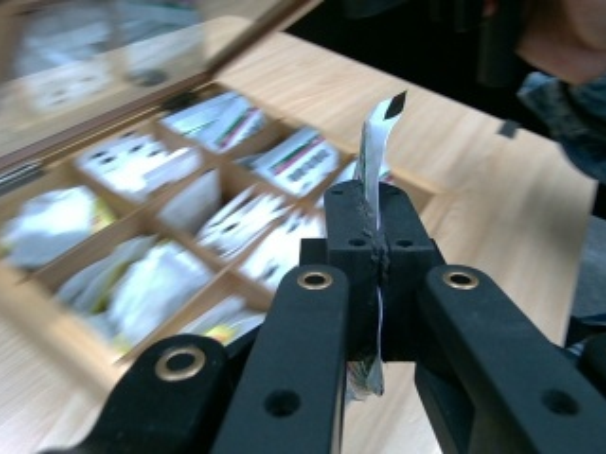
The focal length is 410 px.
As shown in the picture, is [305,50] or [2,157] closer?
[2,157]

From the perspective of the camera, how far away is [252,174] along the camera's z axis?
28.3cm

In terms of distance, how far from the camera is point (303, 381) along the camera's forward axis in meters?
0.055

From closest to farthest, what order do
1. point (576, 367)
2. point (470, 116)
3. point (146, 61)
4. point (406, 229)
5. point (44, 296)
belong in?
point (576, 367) → point (406, 229) → point (44, 296) → point (146, 61) → point (470, 116)

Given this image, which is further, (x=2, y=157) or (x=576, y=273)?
(x=576, y=273)

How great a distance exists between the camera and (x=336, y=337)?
0.062m

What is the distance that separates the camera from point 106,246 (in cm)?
23.6

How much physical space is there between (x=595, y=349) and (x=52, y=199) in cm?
28.5

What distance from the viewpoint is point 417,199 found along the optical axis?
0.970ft

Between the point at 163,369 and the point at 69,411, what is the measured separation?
22.6 cm

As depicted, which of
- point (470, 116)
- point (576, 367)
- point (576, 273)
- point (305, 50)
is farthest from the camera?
point (305, 50)

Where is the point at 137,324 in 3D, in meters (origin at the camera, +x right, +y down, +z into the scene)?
(-0.081, 0.048, 0.208)

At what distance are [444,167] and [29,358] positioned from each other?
392 millimetres

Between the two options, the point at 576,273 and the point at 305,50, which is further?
the point at 305,50

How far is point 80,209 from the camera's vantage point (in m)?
0.258

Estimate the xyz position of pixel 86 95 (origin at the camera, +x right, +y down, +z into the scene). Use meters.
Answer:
(-0.135, -0.082, 0.266)

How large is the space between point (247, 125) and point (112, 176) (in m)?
0.105

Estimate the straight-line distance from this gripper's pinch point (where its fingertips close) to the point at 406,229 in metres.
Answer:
0.018

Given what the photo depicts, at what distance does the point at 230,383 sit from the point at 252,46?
0.288 m

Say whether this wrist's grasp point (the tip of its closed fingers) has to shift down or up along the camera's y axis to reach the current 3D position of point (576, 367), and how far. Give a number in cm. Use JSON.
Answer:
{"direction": "down", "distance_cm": 1.9}

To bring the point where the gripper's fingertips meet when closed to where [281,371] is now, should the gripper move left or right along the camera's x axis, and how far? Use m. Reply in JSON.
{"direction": "left", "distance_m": 0.021}

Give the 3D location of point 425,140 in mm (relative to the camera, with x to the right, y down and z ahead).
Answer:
(143, -101, 471)

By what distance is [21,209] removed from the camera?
0.258 meters

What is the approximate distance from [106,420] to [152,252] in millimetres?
191

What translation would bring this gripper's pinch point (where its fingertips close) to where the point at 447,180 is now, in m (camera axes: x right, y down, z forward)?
(0.134, -0.051, 0.311)

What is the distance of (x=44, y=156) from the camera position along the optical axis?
0.883 ft

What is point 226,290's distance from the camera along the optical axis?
0.761 feet
